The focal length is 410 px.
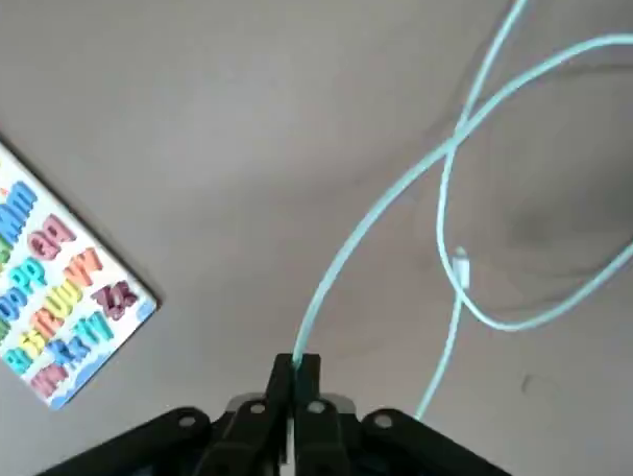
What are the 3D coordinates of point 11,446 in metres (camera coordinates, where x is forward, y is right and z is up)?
(0.642, -0.485, -0.332)

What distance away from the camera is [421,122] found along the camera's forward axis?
0.263m

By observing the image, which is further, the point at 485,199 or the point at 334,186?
the point at 334,186

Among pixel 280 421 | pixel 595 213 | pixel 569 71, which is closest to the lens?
pixel 280 421

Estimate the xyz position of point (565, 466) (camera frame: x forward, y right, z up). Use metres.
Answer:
(0.327, 0.206, -0.189)

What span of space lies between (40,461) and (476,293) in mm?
721

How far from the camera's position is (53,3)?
0.317m

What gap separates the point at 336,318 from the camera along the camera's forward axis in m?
0.344

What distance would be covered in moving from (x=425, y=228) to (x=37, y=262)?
1.347 ft

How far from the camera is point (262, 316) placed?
1.214 feet

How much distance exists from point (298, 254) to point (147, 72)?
0.602ft

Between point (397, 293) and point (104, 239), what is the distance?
0.943ft

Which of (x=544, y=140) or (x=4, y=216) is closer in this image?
(x=544, y=140)

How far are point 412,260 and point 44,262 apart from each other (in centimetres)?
38.8

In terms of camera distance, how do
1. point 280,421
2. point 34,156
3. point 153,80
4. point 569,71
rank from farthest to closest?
point 34,156 > point 153,80 > point 569,71 > point 280,421

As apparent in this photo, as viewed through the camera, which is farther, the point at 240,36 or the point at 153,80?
the point at 153,80

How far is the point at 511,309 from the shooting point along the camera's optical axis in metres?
0.291

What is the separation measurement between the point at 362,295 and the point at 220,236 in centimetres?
13.1

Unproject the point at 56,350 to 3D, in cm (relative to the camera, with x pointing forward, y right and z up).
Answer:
(48.9, -31.6, -13.7)

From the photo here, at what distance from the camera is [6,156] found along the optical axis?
393mm

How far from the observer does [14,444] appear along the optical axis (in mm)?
637

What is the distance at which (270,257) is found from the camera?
1.123ft

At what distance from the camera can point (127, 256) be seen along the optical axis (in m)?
0.397
